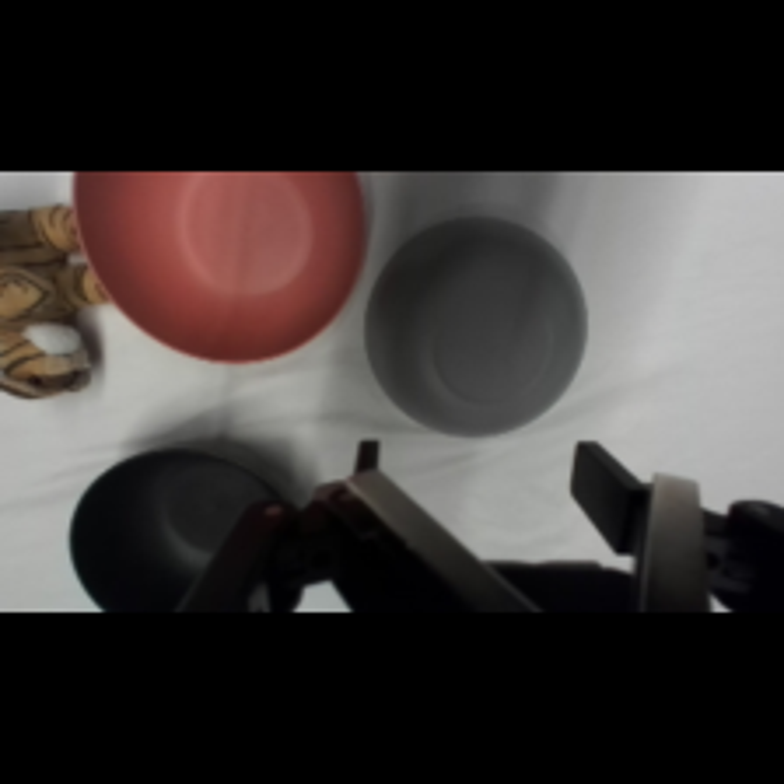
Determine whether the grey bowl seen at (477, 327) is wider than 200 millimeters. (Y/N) N
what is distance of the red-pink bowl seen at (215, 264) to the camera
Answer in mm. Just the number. 313
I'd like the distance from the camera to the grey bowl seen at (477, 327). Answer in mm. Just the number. 276
